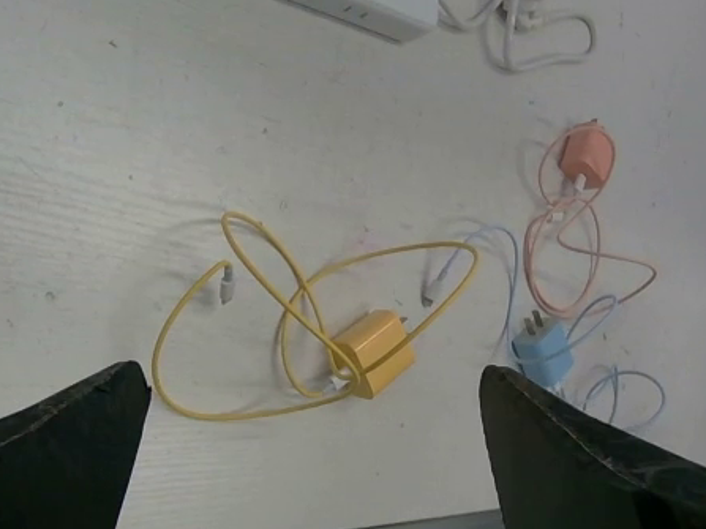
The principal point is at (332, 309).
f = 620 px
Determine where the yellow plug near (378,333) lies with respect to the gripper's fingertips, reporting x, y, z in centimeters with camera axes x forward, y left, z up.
[24.3, -3.4, 0.1]
